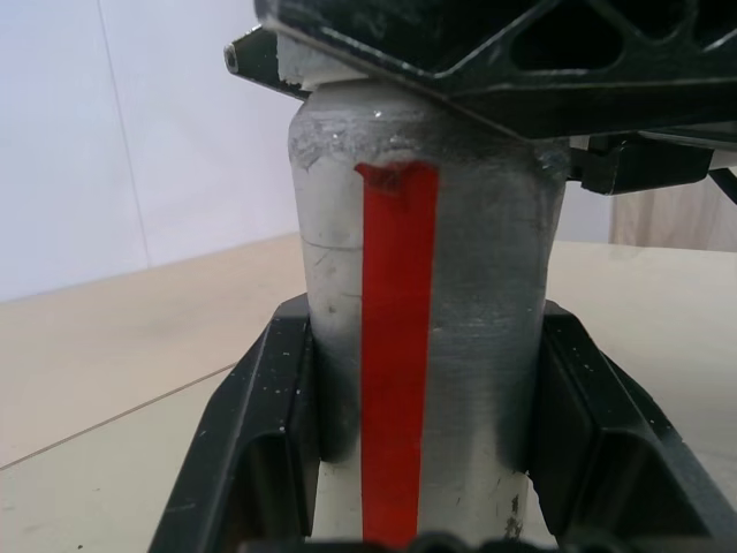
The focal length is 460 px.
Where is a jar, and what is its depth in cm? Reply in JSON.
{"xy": [396, 345], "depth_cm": 6.5}
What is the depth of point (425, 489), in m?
0.073
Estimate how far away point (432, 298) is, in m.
0.062
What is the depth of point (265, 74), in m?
0.086
